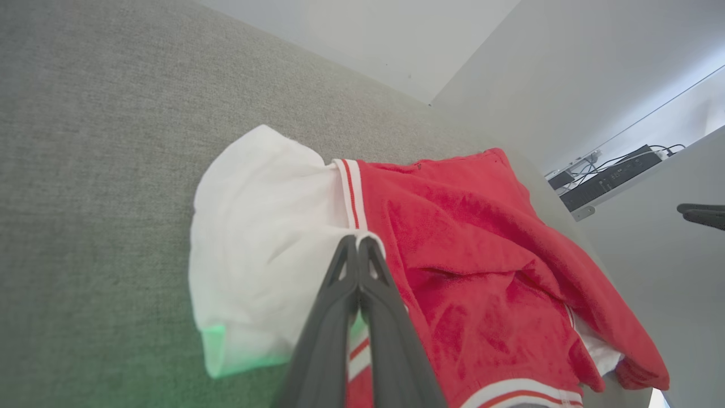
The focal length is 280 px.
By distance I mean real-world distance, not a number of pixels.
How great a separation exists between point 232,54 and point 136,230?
159 mm

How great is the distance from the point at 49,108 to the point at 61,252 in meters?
0.071

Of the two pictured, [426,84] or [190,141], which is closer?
[190,141]

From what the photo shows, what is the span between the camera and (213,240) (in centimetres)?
11.7

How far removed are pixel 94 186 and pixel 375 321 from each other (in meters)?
0.124

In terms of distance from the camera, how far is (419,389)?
0.051m

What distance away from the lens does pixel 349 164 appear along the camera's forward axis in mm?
172

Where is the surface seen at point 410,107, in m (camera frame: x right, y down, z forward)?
(0.060, -0.106, 0.339)

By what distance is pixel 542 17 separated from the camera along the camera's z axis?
596 millimetres

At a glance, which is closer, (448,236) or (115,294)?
(115,294)

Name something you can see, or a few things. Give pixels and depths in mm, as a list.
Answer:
- white sleeve (267, 237): 127 mm

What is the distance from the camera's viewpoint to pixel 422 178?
0.709ft

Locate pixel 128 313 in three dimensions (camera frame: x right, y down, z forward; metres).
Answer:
(-0.081, 0.041, 0.094)

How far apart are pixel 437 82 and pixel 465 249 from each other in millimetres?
563

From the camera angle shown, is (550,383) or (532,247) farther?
(532,247)

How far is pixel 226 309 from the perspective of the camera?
105mm

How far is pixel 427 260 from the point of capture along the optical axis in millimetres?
168

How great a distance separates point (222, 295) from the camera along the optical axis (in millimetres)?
108
